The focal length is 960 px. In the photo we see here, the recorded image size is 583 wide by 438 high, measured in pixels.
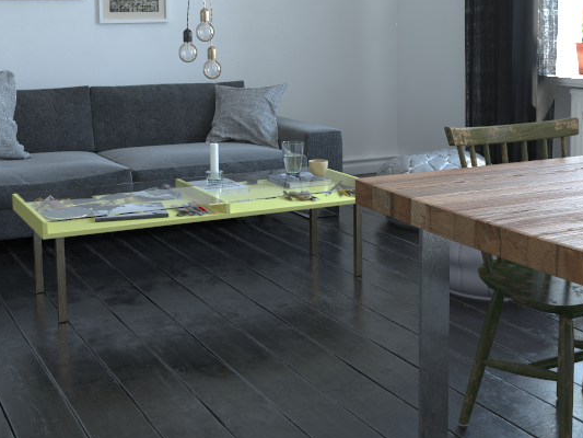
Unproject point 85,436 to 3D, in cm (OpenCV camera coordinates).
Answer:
(-55, 58, 271)

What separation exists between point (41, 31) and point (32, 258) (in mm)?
1671

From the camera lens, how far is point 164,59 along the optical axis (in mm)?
5965

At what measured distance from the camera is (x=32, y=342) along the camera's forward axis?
345 centimetres

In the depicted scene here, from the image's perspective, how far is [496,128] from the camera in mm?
2639

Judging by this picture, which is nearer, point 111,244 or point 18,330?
point 18,330

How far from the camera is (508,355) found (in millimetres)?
3213

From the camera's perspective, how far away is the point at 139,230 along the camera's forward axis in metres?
5.13

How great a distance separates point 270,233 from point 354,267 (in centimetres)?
91

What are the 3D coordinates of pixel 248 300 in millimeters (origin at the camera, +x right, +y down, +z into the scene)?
(-166, 316, 3879)

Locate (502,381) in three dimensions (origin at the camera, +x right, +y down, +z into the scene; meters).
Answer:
(0.65, 0.49, 3.00)

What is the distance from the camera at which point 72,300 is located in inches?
154

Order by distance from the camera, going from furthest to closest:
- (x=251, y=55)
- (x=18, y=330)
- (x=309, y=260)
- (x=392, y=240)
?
1. (x=251, y=55)
2. (x=392, y=240)
3. (x=309, y=260)
4. (x=18, y=330)

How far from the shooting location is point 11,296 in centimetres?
400

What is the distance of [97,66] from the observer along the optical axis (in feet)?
19.0

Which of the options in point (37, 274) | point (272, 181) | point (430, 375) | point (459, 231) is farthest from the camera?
point (272, 181)

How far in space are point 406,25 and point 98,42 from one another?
210cm

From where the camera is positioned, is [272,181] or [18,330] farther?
[272,181]

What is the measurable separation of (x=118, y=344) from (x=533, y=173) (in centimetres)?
163

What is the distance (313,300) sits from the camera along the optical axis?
12.6 ft

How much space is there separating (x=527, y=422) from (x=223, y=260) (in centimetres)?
205

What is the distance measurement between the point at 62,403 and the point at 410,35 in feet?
13.9

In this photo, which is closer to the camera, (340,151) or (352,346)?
(352,346)
